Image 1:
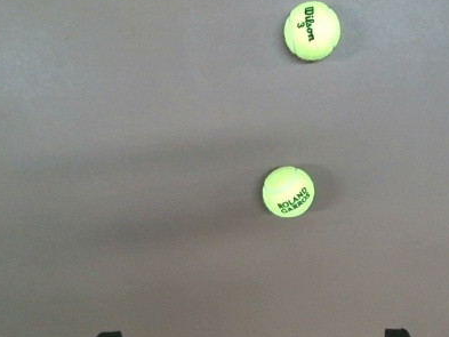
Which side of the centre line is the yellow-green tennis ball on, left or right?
Right.

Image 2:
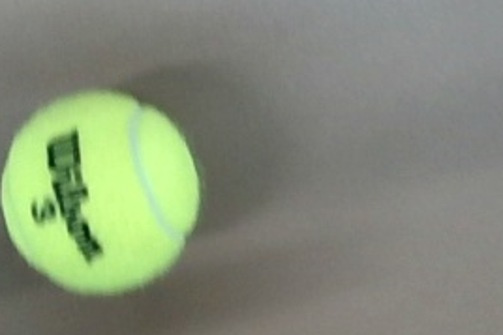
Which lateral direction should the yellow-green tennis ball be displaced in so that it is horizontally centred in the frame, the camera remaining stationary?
Right.

